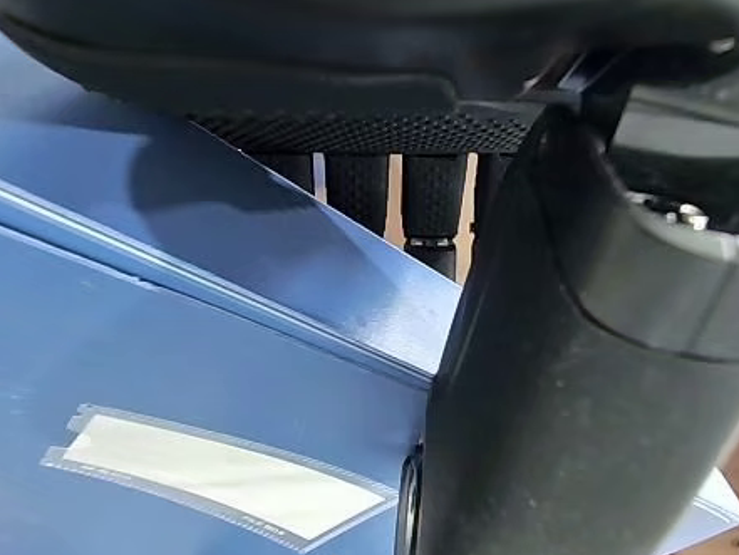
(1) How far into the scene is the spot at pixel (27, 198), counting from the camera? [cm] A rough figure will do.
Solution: 8cm
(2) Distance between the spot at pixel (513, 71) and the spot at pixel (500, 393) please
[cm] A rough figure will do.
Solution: 4cm
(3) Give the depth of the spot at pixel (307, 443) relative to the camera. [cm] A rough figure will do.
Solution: 11cm
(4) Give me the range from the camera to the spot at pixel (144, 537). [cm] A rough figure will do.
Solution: 14cm
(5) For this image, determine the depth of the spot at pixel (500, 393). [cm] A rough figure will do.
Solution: 7cm
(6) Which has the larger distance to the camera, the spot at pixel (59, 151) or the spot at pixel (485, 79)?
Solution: the spot at pixel (59, 151)
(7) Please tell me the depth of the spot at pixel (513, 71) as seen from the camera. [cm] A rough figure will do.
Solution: 6cm
